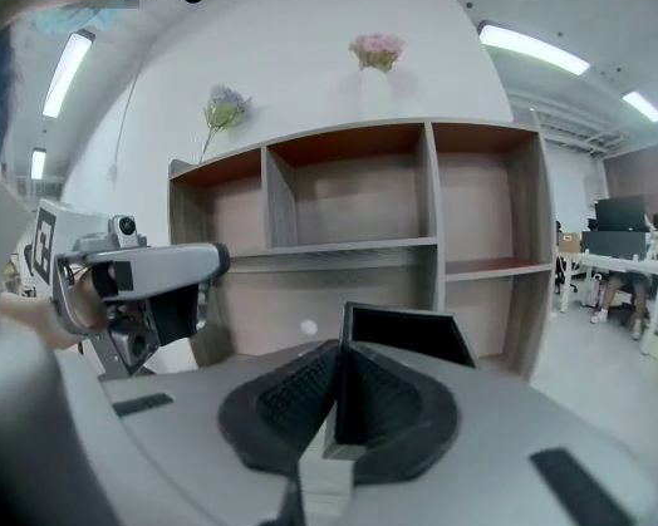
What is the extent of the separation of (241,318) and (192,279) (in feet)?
1.67

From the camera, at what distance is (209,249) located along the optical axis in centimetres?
11.8

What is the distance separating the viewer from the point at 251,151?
34.4 centimetres

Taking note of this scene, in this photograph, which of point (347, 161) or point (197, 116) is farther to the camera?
point (197, 116)

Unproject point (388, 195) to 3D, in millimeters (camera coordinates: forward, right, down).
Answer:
(408, 136, -158)

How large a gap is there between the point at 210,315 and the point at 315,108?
678mm

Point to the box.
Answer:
[404,333]

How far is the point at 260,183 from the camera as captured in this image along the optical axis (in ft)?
1.57

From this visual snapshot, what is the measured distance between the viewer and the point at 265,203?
0.35 m

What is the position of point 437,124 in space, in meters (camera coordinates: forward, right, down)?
(0.251, 0.186, -0.243)

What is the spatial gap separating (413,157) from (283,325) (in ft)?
1.80

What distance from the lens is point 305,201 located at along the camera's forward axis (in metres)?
0.46

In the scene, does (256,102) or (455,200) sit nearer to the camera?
(455,200)

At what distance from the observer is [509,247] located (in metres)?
0.34

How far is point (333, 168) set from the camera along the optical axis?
0.43 metres

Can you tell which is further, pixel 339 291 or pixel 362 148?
pixel 339 291

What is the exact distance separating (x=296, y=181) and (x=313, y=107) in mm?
227

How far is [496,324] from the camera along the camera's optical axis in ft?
1.20
